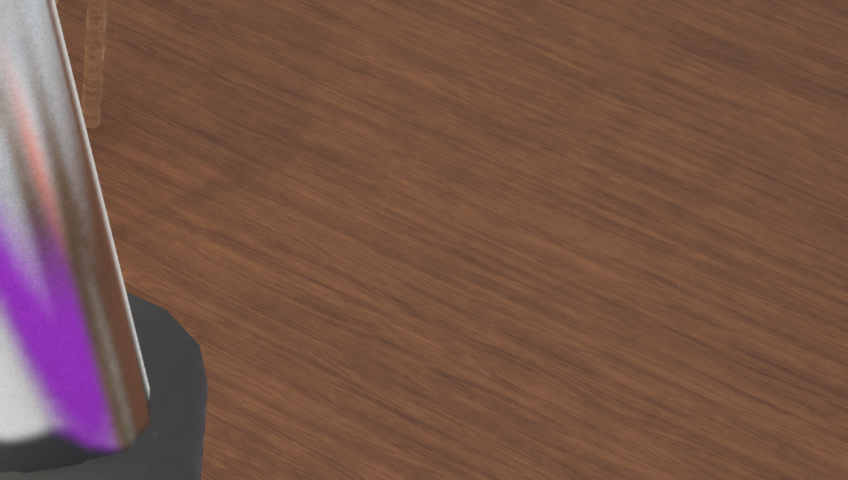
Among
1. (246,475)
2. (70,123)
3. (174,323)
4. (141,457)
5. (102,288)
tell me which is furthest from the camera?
(246,475)

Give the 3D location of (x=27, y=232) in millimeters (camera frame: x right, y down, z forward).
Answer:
(-101, -2, 385)

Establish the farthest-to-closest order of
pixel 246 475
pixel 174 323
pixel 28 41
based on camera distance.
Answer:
pixel 246 475 > pixel 174 323 > pixel 28 41

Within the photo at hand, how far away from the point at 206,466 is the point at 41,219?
150.3cm

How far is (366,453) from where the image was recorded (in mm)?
1918

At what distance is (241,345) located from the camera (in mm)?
2022

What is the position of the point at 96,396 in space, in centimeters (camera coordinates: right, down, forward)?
(-9.4, 4.5, 43.1)

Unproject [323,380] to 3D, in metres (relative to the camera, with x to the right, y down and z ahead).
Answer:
(-0.134, 0.187, 2.001)

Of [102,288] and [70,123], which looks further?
[102,288]

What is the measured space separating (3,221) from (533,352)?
1.769 meters

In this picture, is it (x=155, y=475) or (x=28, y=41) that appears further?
(x=155, y=475)

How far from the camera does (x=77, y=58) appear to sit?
2447 mm

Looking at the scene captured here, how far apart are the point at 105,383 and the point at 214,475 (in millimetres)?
1443

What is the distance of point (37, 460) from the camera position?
431 mm

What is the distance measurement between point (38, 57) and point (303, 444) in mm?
1573

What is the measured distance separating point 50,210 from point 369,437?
1.574m

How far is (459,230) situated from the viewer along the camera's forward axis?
7.532 ft

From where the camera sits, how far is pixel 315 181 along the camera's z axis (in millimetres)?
2320

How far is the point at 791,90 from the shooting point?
2.794 meters

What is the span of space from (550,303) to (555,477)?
33.7 centimetres

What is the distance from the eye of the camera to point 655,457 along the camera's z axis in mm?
2009

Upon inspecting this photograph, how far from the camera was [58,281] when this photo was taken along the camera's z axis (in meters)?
0.400
